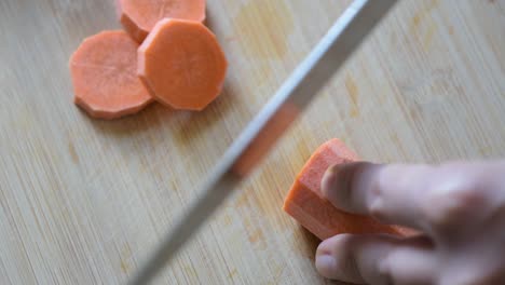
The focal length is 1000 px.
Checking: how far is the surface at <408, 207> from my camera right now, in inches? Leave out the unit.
12.0
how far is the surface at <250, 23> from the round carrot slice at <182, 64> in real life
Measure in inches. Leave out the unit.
1.4
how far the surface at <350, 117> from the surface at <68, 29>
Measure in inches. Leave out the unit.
4.7
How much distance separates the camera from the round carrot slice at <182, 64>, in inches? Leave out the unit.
15.5
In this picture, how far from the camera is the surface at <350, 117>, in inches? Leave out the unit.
15.7
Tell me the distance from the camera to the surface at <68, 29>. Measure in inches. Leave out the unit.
16.0
